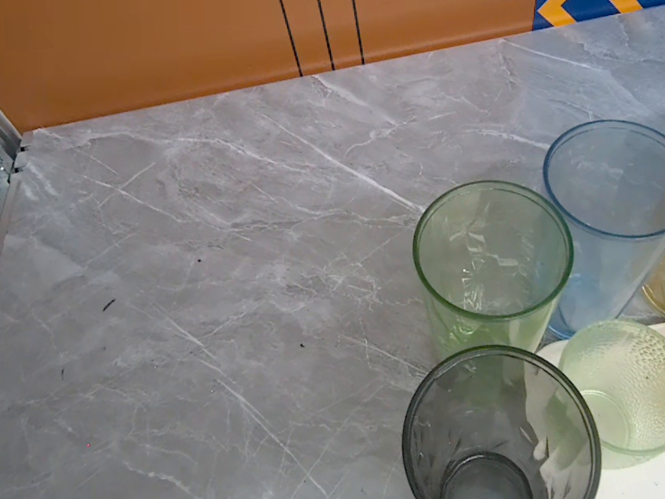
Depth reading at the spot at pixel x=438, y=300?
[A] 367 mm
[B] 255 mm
B
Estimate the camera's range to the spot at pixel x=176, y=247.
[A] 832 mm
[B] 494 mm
B
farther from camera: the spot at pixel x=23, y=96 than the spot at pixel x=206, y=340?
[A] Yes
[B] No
A
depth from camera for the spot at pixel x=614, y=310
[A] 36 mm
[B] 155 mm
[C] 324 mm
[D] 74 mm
C
